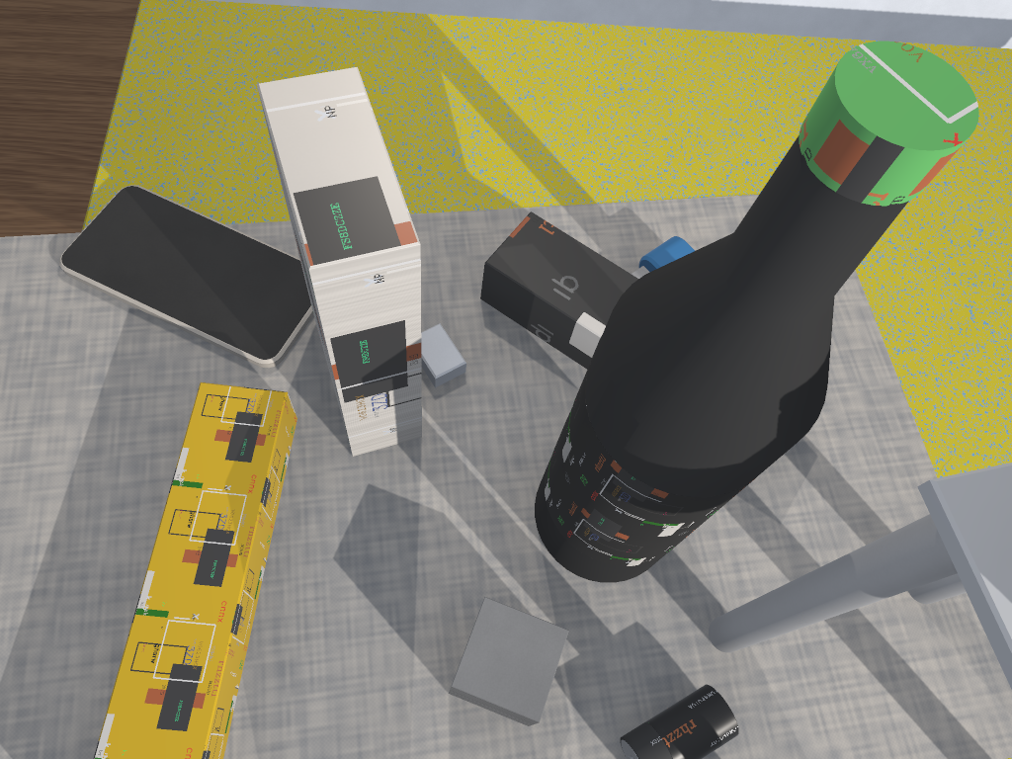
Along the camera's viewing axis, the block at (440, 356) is 44.6 centimetres out.
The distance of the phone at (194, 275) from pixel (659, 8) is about 48.2 centimetres.
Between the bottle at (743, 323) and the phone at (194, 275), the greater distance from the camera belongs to the phone.
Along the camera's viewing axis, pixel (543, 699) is 34.5 centimetres out.
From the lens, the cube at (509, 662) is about 35.0 centimetres away.
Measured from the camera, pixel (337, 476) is 42.3 centimetres away.
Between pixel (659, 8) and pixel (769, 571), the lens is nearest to pixel (769, 571).
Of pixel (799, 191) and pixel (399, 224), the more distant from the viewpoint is pixel (399, 224).
